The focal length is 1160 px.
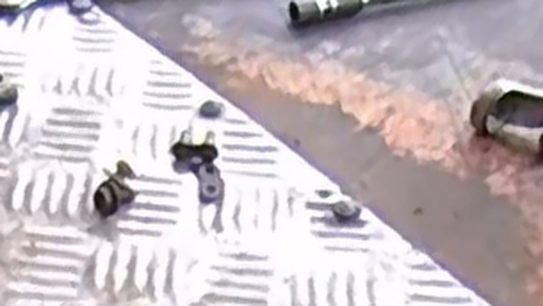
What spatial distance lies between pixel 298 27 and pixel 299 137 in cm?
9.6

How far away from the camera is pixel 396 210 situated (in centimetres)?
54.4

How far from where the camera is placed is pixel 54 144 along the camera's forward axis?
0.556 m

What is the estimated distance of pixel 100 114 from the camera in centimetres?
57.3

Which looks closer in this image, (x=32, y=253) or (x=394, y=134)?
(x=32, y=253)

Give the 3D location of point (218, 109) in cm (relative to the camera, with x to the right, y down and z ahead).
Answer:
(-2.7, -2.2, 58.1)

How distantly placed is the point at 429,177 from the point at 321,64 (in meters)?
0.095

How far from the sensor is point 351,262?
1.690 feet

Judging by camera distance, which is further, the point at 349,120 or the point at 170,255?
the point at 349,120

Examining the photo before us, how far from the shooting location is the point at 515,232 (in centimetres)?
54.0

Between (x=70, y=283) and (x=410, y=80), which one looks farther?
(x=410, y=80)

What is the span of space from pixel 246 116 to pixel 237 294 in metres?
0.114

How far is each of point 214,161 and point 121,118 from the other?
55 millimetres

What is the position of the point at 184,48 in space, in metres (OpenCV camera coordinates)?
(-0.046, -0.055, 0.617)

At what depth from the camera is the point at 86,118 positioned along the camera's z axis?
57.1cm

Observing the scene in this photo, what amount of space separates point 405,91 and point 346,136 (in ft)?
0.176

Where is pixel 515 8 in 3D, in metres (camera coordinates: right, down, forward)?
(0.142, -0.084, 0.681)

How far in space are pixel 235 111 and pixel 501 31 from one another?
0.174m

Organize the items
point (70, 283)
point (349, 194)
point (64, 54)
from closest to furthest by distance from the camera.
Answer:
point (70, 283)
point (349, 194)
point (64, 54)

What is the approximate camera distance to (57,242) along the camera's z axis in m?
0.507

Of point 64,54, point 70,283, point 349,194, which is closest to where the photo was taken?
point 70,283

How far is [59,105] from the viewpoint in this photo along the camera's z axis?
57.6 cm

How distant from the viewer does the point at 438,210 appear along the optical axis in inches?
21.53
